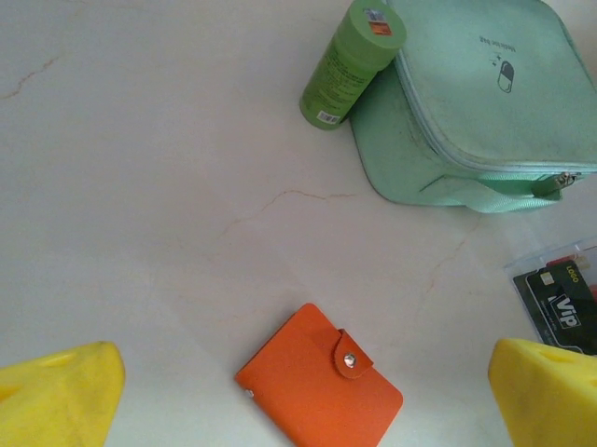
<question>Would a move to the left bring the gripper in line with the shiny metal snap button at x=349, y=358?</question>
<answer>no</answer>
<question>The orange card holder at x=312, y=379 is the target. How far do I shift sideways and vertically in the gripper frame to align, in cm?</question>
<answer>0.6cm right, then 13.2cm down</answer>
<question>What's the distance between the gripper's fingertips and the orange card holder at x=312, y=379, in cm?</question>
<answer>approximately 17.1cm</answer>
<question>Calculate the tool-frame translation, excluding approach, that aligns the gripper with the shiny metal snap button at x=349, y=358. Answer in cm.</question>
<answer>3.3cm right, then 12.9cm down</answer>
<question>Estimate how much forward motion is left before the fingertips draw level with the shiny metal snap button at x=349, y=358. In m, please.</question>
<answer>approximately 0.124m</answer>
